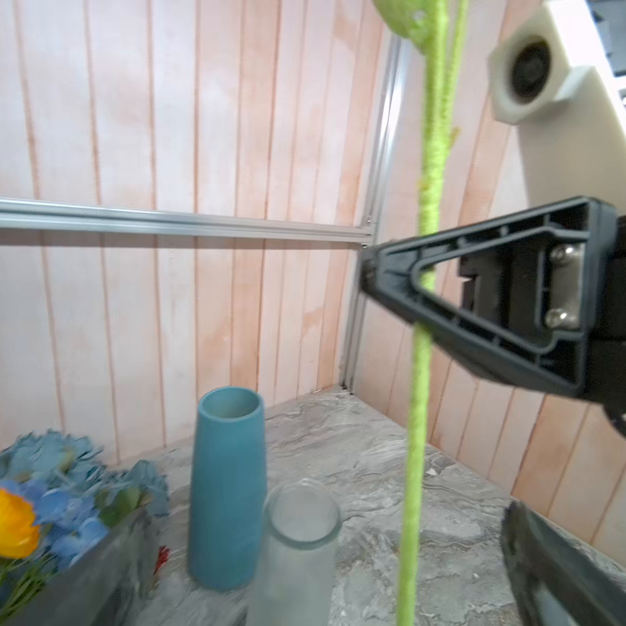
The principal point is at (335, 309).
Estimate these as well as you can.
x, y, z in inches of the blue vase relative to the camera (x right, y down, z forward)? (-4.0, 5.3, 14.7)
